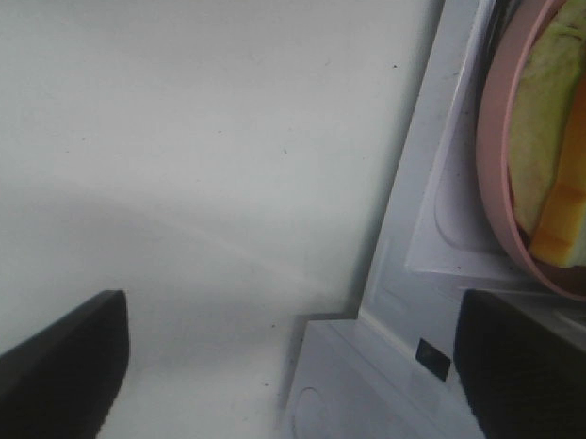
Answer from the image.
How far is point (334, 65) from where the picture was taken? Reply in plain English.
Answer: About 10.7 inches from the camera.
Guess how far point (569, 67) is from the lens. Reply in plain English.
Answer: Maybe 9.1 inches.
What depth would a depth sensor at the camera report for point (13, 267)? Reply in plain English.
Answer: Close to 8.9 inches.
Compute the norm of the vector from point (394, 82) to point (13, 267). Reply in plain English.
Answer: It's about 9.1 inches.
